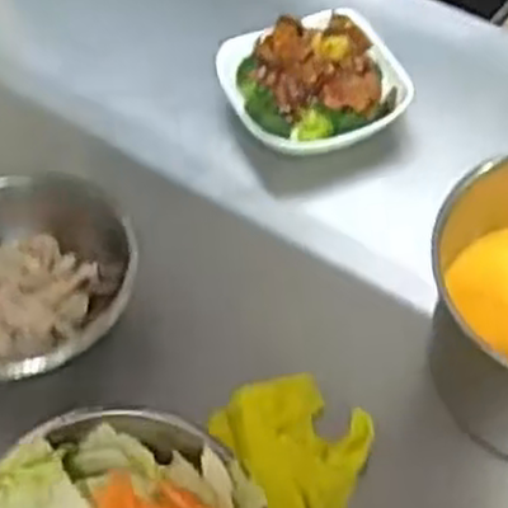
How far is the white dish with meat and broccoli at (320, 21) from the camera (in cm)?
86.7
